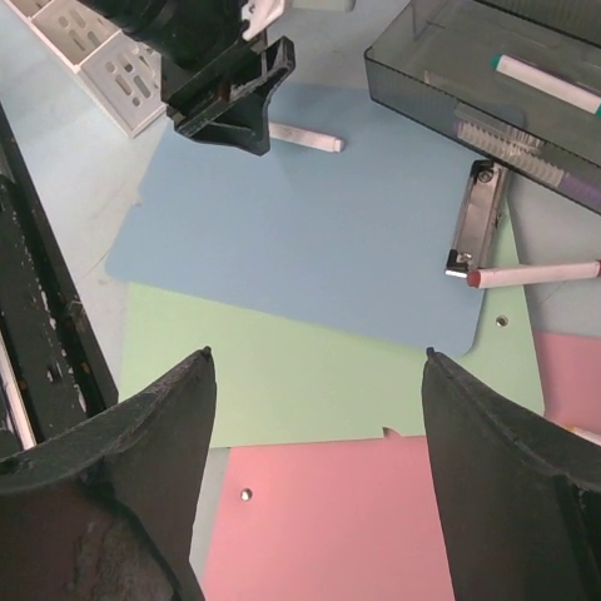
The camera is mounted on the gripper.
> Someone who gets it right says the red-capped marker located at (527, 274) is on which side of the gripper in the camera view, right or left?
Right
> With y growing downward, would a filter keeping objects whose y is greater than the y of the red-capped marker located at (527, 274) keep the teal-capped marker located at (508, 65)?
No
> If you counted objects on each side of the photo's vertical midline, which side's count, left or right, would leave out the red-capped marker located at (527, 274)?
Left
